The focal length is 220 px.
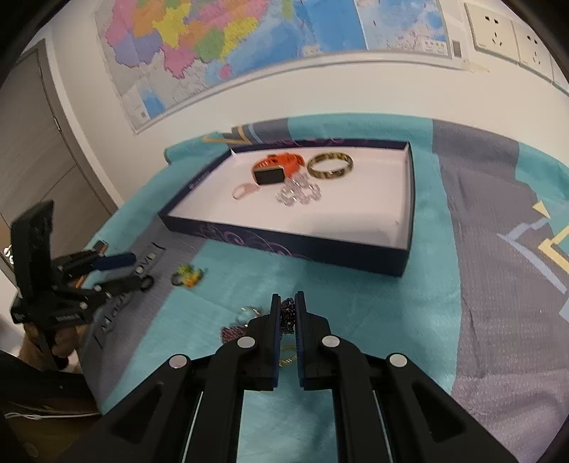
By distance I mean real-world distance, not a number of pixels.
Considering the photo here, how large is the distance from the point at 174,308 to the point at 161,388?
0.501 feet

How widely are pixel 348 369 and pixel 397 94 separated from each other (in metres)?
0.37

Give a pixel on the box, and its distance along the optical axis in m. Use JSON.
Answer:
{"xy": [302, 246], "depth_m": 0.170}

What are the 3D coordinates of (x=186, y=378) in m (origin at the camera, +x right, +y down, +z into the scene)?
(-0.033, 0.044, 0.058)

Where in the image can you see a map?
(213, 43)

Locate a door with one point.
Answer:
(32, 142)

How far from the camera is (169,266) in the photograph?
0.23m

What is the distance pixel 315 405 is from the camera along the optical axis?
0.11m

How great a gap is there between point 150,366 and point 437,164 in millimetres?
390

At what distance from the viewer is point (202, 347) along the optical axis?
152 millimetres

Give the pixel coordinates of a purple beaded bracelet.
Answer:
(288, 313)

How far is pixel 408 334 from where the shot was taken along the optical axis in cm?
11.8

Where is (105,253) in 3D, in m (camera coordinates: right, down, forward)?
(-0.343, 0.013, 0.311)

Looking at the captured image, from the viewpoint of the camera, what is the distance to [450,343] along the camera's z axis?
102 millimetres

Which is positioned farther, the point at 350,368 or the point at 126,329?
the point at 126,329

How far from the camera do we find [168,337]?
165mm

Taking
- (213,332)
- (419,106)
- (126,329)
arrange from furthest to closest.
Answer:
(419,106), (126,329), (213,332)

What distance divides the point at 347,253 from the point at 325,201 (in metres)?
0.09

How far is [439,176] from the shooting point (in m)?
0.21

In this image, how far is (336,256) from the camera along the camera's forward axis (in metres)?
0.16

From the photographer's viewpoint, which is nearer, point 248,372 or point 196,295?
point 248,372
